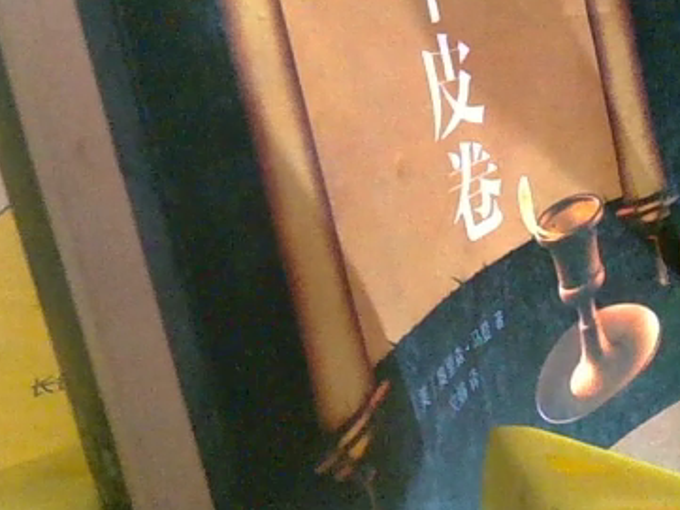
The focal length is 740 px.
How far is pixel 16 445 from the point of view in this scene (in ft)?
0.38

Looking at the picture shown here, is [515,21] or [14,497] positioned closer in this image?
[14,497]

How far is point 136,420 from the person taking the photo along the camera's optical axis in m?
0.07

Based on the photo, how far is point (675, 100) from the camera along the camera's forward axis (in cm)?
13.9

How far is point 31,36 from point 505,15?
0.08m

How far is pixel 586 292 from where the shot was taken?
0.428 ft

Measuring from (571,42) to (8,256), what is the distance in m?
0.10

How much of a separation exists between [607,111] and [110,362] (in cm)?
10.1

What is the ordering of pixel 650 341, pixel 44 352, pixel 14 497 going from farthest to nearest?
pixel 650 341 → pixel 44 352 → pixel 14 497

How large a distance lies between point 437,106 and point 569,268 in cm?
4.0

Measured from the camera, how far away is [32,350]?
0.374 feet

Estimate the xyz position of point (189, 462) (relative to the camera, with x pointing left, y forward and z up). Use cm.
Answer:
(1.4, 7.1, -1.9)

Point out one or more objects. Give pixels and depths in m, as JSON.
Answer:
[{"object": "brown-black book", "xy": [430, 115], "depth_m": 0.106}]

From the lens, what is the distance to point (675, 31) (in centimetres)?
13.8

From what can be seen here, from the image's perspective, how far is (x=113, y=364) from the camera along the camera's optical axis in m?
0.07

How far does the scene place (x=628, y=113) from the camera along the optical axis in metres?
0.13

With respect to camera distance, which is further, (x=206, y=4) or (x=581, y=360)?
(x=581, y=360)

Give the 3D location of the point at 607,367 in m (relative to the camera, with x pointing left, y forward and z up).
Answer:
(-0.047, 0.134, -0.020)
